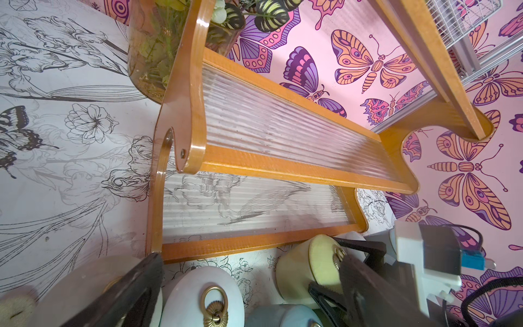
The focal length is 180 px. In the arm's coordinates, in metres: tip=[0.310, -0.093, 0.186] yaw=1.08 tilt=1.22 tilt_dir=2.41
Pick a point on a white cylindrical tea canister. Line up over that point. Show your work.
White cylindrical tea canister: pixel (203, 294)
Where the gripper would land: (193, 285)
Error right in the image ≈ 0.007 m
Error up in the image ≈ -0.005 m
Image right, in the arm's axes = (cos(yaw), sin(yaw)) = (cos(1.08), sin(1.08)) = (0.471, 0.882)
Image up, in the arm's axes = (-sin(yaw), cos(yaw)) = (-0.882, 0.471)
Move = error right · image right + error up · image up = 0.007 · (0.471, 0.882) + (-0.005) · (-0.882, 0.471) = (0.008, 0.004) m
Target = tip + move = (0.310, -0.093) + (0.008, 0.004) = (0.318, -0.089) m
Distance to move = √(0.008² + 0.004²) = 0.009 m
Lined up before the move (within 0.02 m)? 0.009 < 0.02, so yes
